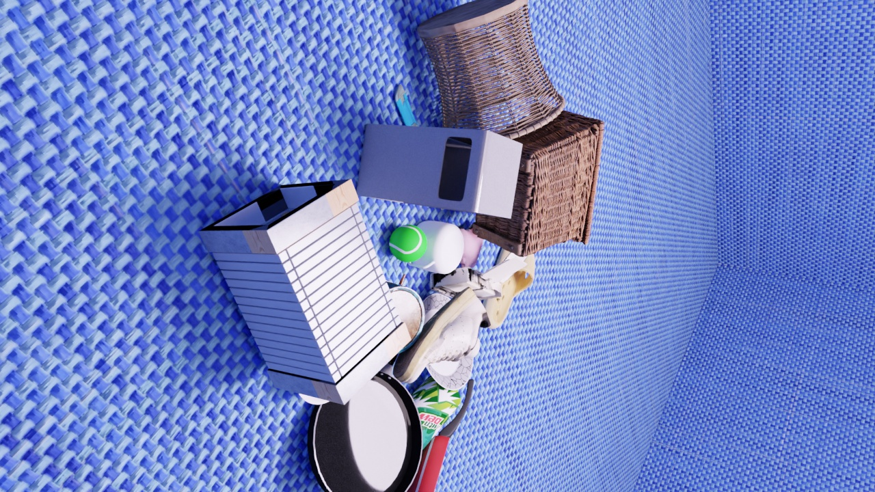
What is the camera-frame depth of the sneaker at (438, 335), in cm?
111.4
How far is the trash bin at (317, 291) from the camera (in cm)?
83.1
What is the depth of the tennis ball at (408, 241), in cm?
108.3
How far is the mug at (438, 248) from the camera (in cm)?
114.7
